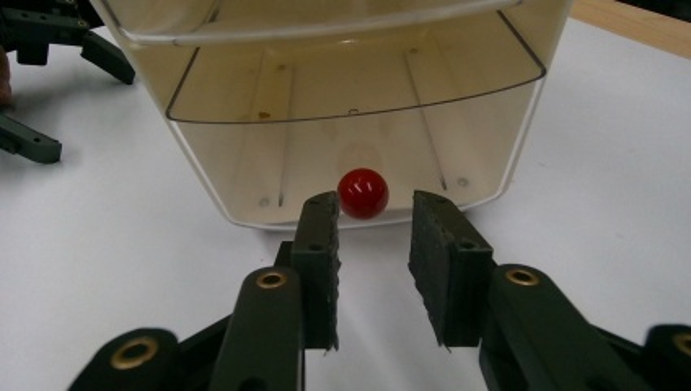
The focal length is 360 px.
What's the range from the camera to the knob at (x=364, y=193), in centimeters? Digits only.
9.9
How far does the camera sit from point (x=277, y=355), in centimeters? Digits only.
5.0
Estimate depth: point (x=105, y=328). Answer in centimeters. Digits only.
15.6
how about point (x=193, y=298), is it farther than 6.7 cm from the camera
Yes
